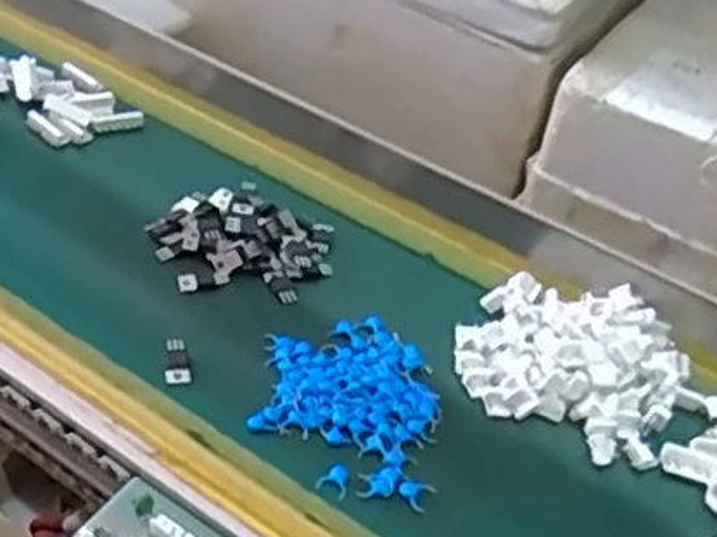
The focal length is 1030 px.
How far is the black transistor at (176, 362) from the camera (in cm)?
44.2
